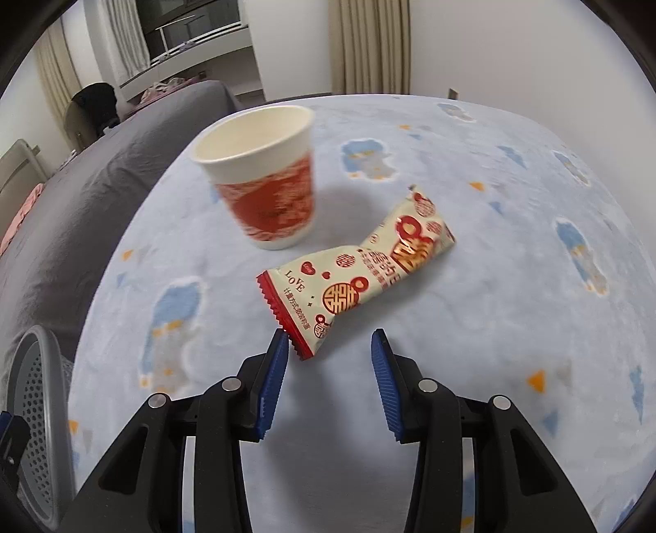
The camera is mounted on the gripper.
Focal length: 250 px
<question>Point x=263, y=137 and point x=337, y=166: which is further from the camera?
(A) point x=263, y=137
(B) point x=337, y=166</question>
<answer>B</answer>
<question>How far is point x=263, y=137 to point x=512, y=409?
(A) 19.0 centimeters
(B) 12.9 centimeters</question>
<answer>A</answer>
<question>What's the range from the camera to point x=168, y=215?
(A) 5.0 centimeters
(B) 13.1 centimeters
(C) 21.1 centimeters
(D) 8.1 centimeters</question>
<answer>C</answer>
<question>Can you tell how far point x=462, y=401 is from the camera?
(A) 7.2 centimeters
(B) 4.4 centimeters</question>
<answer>A</answer>
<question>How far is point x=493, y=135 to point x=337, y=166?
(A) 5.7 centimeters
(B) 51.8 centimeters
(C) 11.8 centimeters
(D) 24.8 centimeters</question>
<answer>D</answer>
